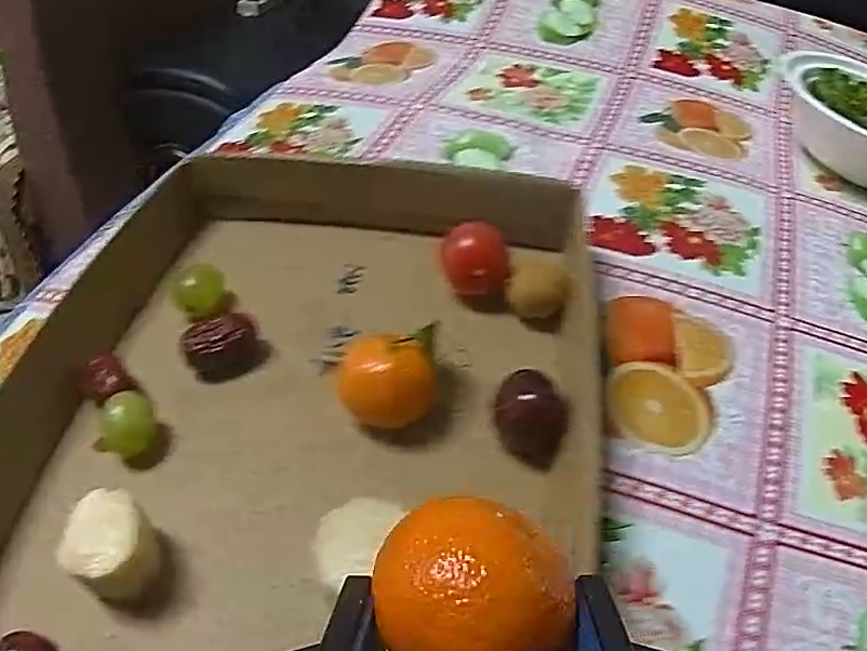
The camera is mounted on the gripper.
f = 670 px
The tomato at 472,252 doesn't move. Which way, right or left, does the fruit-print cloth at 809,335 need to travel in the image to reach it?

left

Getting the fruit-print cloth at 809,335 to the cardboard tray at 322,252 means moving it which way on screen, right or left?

left

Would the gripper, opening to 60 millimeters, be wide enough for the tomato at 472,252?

Yes.

